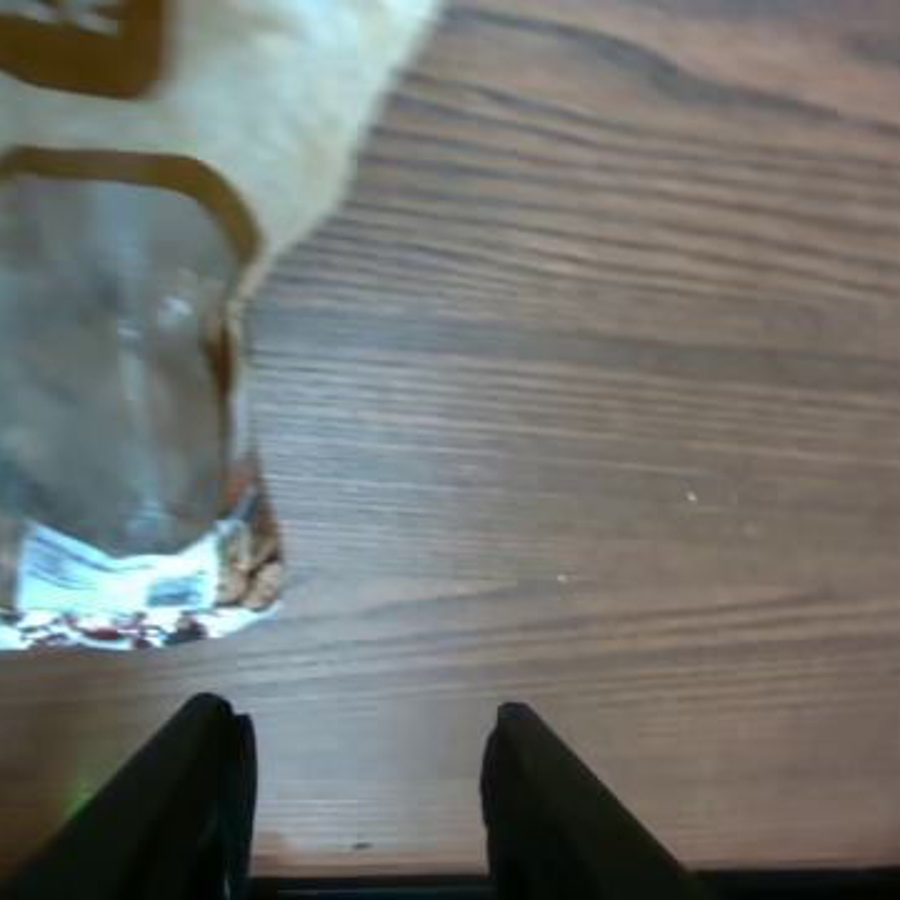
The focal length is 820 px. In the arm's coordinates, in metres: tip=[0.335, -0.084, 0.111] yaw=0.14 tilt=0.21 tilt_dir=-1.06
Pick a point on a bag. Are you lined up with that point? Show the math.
Bag: at (26, 176)
Where the gripper would land: (319, 287)
Offset right in the picture ≈ -0.049 m
Offset up in the picture ≈ 0.040 m
Picture right, in the arm's axes = (cos(yaw), sin(yaw)) = (cos(0.14), sin(0.14)) = (0.990, 0.140)
Picture up, in the arm's axes = (-sin(yaw), cos(yaw)) = (-0.140, 0.990)
Move = offset right × picture right + offset up × picture up = -0.049 × (0.990, 0.140) + 0.040 × (-0.140, 0.990) = (-0.054, 0.033) m
Goal = tip + move = (0.335, -0.084) + (-0.054, 0.033) = (0.281, -0.051) m
Length of the move = √((-0.054)² + 0.033²) = 0.063 m
Lined up (within 0.02 m)? 0.063 ≥ 0.02, so no
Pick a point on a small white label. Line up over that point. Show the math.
Small white label: at (76, 578)
Where the gripper would land: (319, 287)
Offset right in the picture ≈ -0.060 m
Offset up in the picture ≈ -0.056 m
Picture right, in the arm's axes = (cos(yaw), sin(yaw)) = (cos(0.14), sin(0.14)) = (0.990, 0.140)
Picture up, in the arm's axes = (-sin(yaw), cos(yaw)) = (-0.140, 0.990)
Move = offset right × picture right + offset up × picture up = -0.060 × (0.990, 0.140) + (-0.056) × (-0.140, 0.990) = (-0.052, -0.064) m
Goal = tip + move = (0.335, -0.084) + (-0.052, -0.064) = (0.283, -0.148) m
Length of the move = √((-0.052)² + (-0.064)²) = 0.082 m
Lined up before moving (within 0.02 m)? 0.082 ≥ 0.02, so no
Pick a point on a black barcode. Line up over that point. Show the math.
Black barcode: at (171, 591)
Where the gripper would land: (319, 287)
Offset right in the picture ≈ -0.040 m
Offset up in the picture ≈ -0.067 m
Picture right, in the arm's axes = (cos(yaw), sin(yaw)) = (cos(0.14), sin(0.14)) = (0.990, 0.140)
Picture up, in the arm's axes = (-sin(yaw), cos(yaw)) = (-0.140, 0.990)
Move = offset right × picture right + offset up × picture up = -0.040 × (0.990, 0.140) + (-0.067) × (-0.140, 0.990) = (-0.030, -0.072) m
Goal = tip + move = (0.335, -0.084) + (-0.030, -0.072) = (0.305, -0.156) m
Length of the move = √((-0.030)² + (-0.072)²) = 0.078 m
Lined up before moving (within 0.02 m)? 0.078 ≥ 0.02, so no
